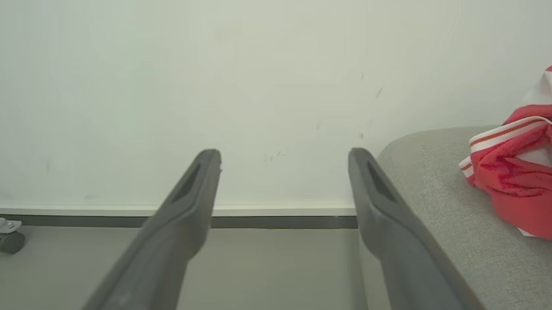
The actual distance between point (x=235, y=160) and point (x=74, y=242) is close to 49.3 cm.
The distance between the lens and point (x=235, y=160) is 72.9 cm.
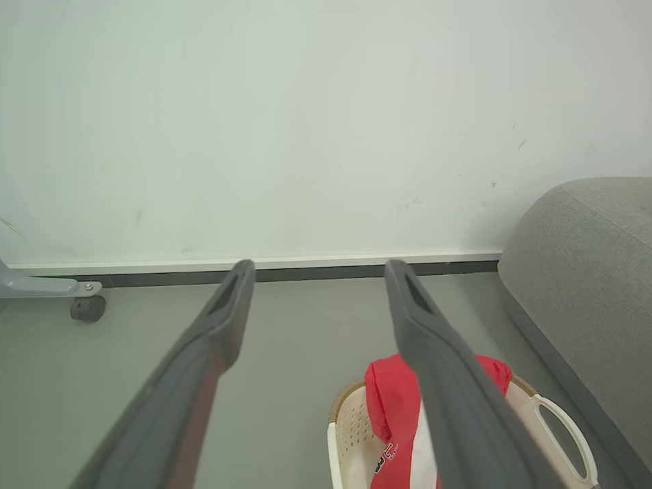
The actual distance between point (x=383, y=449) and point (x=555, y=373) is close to 34.9 cm.
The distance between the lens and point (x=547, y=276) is 57.6 cm.
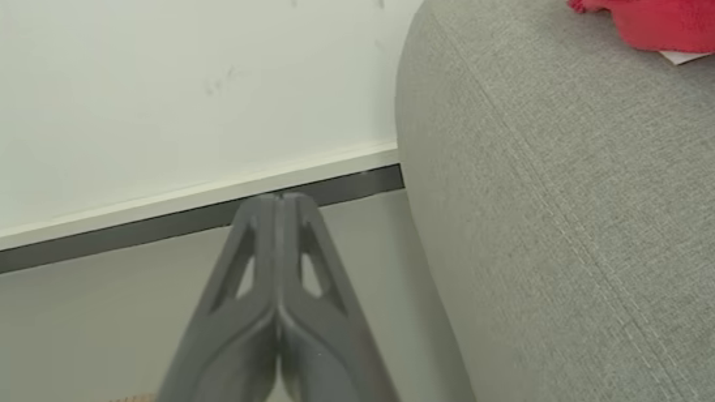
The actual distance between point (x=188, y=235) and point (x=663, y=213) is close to 66.3 cm.
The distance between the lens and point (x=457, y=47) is 44.2 cm.
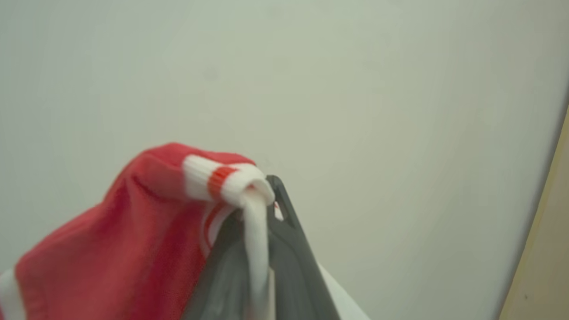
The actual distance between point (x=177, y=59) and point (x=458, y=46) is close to 59.3 cm.
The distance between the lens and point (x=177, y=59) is 47.9 cm.
